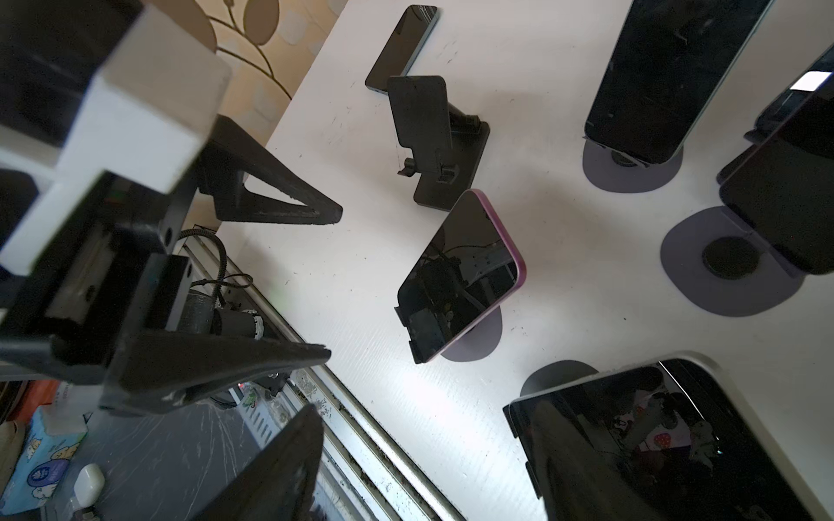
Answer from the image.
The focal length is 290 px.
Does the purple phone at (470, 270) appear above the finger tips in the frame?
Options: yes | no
yes
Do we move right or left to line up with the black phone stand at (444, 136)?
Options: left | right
right
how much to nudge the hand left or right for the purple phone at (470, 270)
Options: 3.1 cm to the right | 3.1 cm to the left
3.1 cm to the right
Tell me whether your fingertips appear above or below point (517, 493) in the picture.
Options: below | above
above
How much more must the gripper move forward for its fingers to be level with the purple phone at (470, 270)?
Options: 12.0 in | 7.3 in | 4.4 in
4.4 in
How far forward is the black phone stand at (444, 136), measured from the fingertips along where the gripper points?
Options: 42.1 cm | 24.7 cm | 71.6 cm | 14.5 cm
24.7 cm
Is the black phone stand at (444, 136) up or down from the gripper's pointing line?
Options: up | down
up
